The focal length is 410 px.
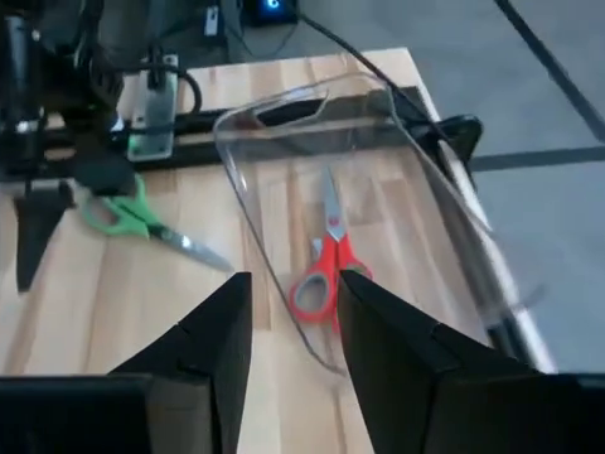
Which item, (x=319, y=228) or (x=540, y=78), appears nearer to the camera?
(x=319, y=228)

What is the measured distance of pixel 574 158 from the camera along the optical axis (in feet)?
5.140

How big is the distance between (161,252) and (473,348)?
0.366 m

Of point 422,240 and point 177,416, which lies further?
point 422,240

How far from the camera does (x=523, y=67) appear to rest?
6.059 feet

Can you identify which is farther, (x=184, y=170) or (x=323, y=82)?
(x=323, y=82)

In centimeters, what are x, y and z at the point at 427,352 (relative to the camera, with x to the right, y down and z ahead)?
(2.0, 2.0, 6.7)

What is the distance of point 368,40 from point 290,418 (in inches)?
77.77

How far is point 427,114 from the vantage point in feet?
1.522

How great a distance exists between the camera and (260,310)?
365 millimetres

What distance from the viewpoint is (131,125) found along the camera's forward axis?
45.7cm

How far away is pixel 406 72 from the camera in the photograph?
512 mm

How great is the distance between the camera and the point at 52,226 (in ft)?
0.953

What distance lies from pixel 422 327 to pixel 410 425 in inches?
0.65

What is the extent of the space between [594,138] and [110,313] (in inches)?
71.76

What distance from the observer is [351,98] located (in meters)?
0.487

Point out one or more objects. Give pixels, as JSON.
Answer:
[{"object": "clear bin", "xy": [416, 150]}]

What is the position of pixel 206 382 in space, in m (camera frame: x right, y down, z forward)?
(-0.013, 0.021, 0.055)
